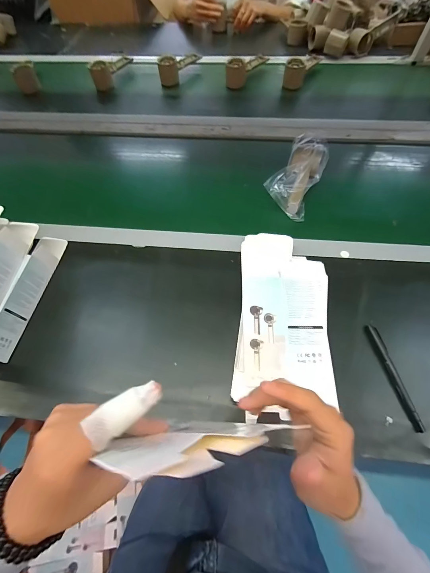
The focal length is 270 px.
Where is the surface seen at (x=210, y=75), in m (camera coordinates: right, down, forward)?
(-0.015, -0.645, 0.825)

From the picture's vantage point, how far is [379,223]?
0.533m

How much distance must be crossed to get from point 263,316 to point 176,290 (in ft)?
0.519

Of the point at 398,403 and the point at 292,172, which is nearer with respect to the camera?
the point at 398,403

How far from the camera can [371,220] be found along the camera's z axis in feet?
1.772

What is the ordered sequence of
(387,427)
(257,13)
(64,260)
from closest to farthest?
(387,427), (64,260), (257,13)

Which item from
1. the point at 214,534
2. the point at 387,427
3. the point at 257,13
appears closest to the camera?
the point at 387,427

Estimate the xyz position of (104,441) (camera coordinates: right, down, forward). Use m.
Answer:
(-0.064, 0.090, 0.157)

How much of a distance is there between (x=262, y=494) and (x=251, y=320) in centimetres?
26.0

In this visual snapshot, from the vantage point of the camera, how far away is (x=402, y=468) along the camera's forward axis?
1.346 metres

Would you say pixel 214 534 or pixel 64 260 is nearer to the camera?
pixel 214 534

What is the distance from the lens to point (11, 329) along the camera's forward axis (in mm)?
413

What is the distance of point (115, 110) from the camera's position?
84.6cm

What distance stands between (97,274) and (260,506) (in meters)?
0.450

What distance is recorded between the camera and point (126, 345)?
0.412m

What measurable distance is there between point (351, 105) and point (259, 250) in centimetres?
86.7

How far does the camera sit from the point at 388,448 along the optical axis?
1.163 feet

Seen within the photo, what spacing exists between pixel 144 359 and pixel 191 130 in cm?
57.0

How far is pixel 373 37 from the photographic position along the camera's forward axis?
816 millimetres

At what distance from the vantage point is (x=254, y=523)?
1.277ft

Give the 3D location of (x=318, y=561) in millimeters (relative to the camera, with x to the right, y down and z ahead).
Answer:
(154, 407, 400)

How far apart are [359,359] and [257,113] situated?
33.41 inches
